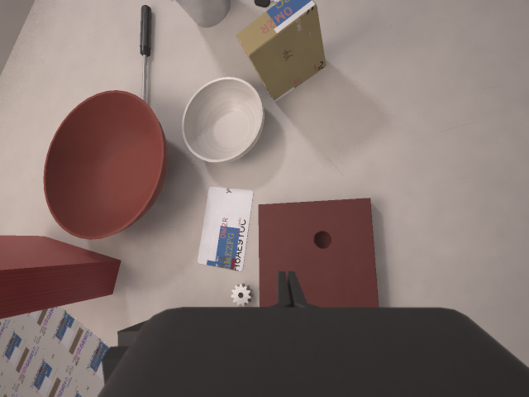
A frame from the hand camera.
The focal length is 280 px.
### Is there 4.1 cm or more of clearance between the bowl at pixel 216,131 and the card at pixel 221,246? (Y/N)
N

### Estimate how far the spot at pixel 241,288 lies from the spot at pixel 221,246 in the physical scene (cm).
5.0

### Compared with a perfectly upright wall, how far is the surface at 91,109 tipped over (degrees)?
23

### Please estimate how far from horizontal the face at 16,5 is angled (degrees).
90

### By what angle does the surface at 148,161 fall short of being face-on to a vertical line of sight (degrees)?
0

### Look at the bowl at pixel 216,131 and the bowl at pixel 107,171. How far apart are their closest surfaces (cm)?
1.8

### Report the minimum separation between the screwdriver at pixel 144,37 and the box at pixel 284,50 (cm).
15.7

